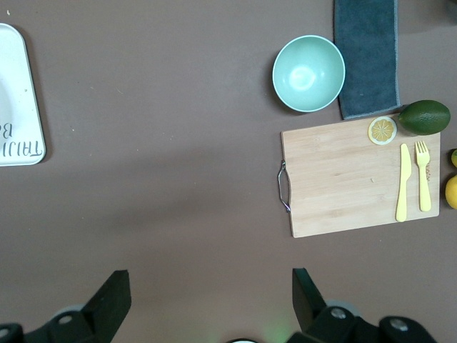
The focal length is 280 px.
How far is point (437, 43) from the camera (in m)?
0.540
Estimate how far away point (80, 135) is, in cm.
56.0
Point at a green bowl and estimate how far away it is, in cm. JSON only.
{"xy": [308, 68], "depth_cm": 53.4}
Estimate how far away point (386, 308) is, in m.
0.658
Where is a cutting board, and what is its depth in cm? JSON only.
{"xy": [345, 176], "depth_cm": 57.9}
